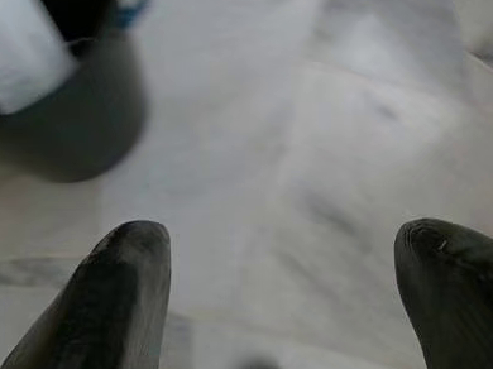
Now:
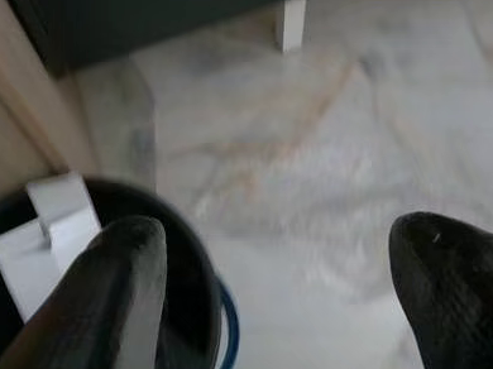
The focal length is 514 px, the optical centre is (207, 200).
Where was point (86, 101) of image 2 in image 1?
out of view
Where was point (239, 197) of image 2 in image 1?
out of view
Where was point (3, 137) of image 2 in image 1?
out of view
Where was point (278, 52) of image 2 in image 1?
out of view
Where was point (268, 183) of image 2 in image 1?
out of view
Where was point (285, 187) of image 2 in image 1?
out of view
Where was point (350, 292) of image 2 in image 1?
out of view
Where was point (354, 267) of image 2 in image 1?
out of view
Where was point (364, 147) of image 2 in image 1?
out of view
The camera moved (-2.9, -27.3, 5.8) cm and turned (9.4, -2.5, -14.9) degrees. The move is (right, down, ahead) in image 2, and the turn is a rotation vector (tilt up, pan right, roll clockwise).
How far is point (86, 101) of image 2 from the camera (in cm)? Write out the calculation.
Same point in image 1: out of view, so can't triangulate
Estimated depth ≈ 88.1 cm
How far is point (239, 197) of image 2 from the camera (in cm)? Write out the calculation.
Same point in image 1: out of view, so can't triangulate
Estimated depth ≈ 80.4 cm
